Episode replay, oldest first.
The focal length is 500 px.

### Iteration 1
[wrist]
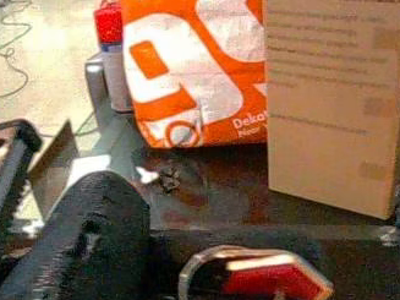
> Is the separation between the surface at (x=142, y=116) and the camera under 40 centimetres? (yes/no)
no
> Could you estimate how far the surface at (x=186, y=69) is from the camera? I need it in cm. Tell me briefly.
Depth: 70.4 centimetres.
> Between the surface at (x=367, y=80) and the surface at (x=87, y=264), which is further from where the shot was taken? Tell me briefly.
The surface at (x=367, y=80), it's more distant.
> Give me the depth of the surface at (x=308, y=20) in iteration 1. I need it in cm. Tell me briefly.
51.7 centimetres.
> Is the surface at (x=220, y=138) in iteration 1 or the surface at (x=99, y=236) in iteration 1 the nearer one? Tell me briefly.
Should be the surface at (x=99, y=236) in iteration 1.

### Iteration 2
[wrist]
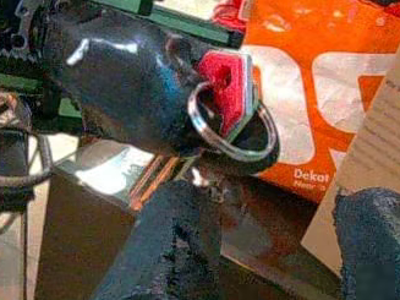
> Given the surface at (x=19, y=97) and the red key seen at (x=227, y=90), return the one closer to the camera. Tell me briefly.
The red key seen at (x=227, y=90) is in front.
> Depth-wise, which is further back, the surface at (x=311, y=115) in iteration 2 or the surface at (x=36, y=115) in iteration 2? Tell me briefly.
It's the surface at (x=311, y=115) in iteration 2.
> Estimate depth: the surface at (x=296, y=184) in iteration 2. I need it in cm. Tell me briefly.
Approximately 73.7 centimetres.
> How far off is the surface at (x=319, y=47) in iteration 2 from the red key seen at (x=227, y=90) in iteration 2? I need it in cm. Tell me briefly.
roughly 63.8 centimetres
